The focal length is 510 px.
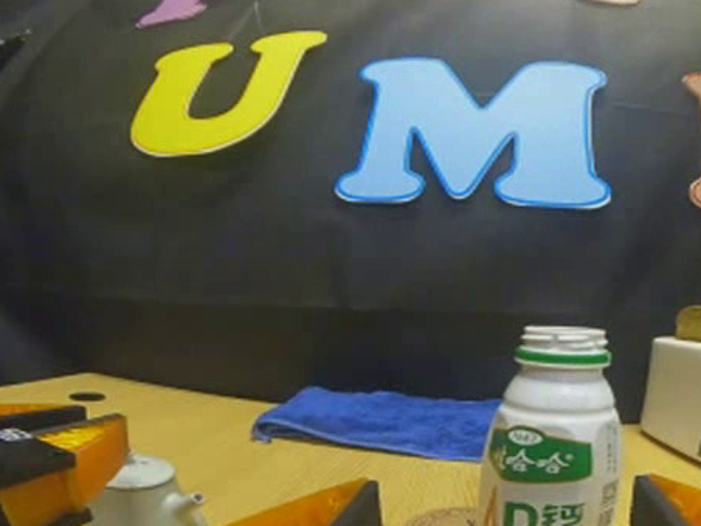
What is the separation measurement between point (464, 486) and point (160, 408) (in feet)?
1.49

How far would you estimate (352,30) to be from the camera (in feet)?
2.54

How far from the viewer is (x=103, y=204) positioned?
84.0cm

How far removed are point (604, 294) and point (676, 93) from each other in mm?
370

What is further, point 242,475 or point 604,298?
point 604,298

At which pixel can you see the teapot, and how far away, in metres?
(146,505), 0.230 metres

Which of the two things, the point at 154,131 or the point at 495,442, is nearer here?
the point at 495,442

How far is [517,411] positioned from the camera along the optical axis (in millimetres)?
192

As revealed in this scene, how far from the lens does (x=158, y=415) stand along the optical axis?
61.4 cm

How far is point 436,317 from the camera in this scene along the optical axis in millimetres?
665

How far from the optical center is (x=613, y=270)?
0.60 meters

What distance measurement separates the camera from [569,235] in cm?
62.6

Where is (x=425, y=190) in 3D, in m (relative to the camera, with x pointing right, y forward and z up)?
(0.099, 0.689, 0.115)

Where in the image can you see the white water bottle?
[543, 495]

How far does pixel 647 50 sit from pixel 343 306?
63.4cm

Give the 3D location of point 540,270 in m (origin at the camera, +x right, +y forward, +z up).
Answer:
(0.246, 0.632, -0.007)

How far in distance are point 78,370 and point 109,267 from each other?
0.23m

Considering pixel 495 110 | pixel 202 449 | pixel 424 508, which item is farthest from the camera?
pixel 495 110

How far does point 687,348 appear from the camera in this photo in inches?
17.30
